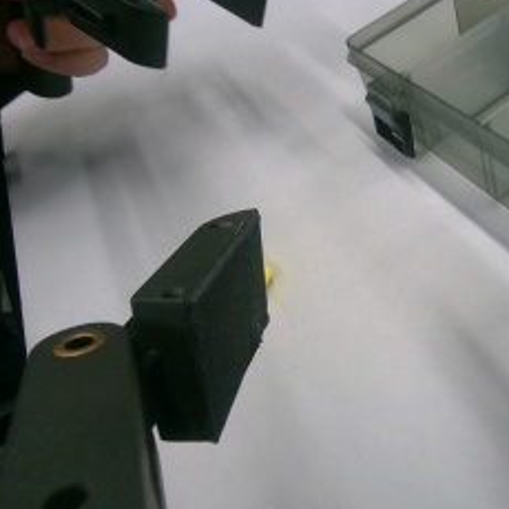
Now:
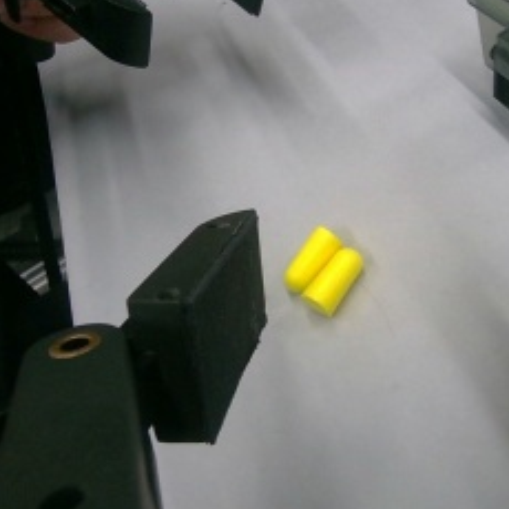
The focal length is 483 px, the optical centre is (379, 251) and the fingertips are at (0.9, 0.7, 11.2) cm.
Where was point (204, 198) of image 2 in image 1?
[149, 231]
